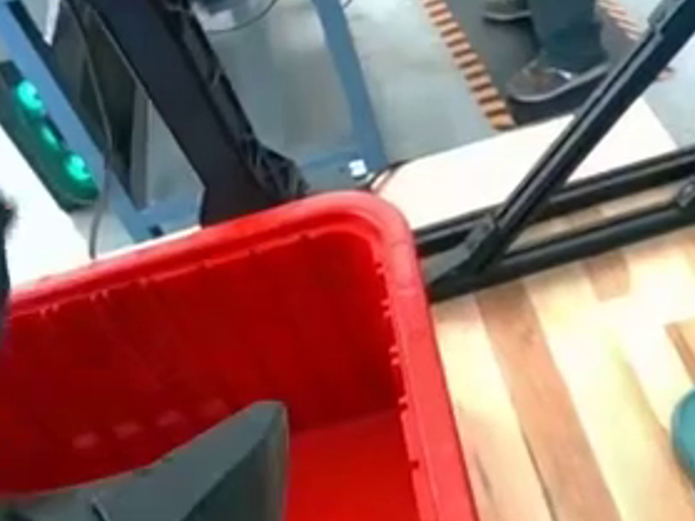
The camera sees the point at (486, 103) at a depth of 224.9 cm.
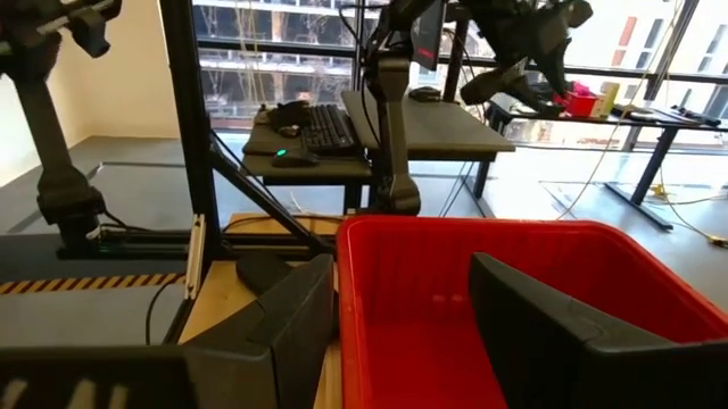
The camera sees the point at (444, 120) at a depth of 122.8 cm.
